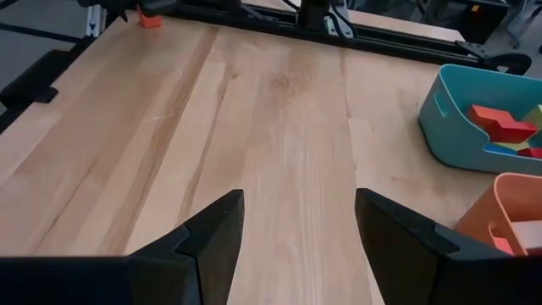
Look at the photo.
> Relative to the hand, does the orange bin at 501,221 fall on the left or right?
right
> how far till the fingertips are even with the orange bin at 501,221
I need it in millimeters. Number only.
112
